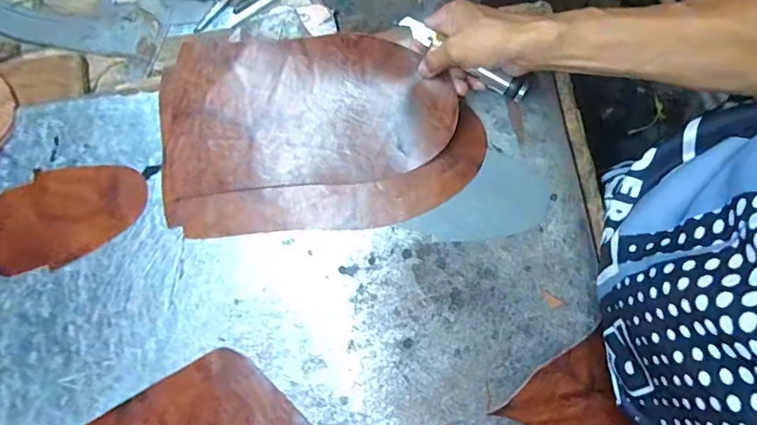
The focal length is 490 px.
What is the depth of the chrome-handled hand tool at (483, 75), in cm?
48.8
